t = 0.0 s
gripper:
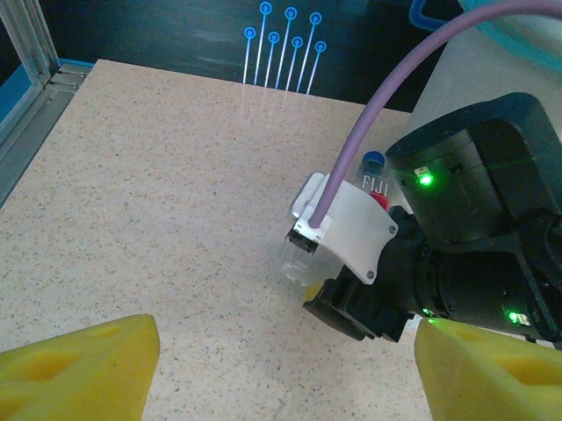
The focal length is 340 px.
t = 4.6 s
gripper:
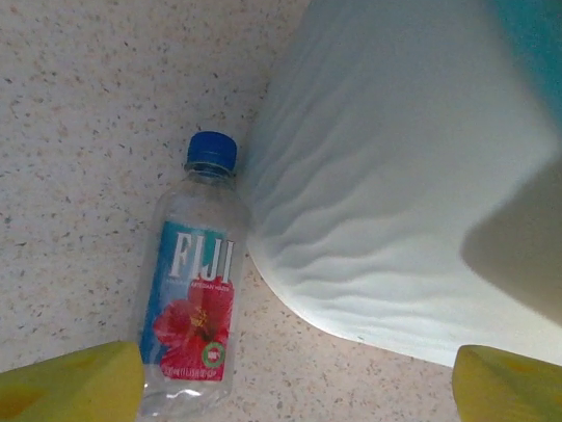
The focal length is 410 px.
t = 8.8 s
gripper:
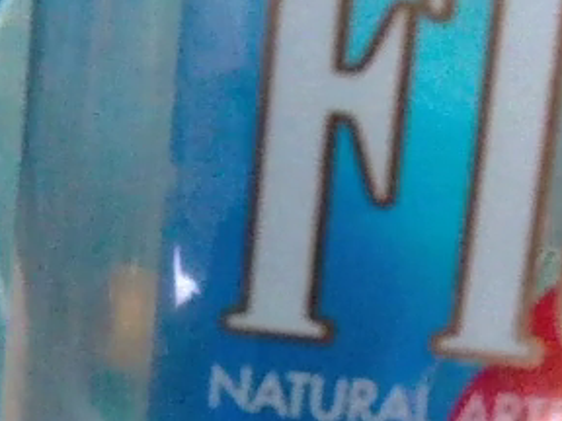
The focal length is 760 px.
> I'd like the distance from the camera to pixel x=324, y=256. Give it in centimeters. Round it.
5 cm
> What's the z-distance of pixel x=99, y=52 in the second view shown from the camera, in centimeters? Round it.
28 cm
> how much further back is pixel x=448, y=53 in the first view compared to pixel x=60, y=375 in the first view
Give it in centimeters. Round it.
27 cm
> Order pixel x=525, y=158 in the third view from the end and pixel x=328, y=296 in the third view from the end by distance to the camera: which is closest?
pixel x=525, y=158 in the third view from the end
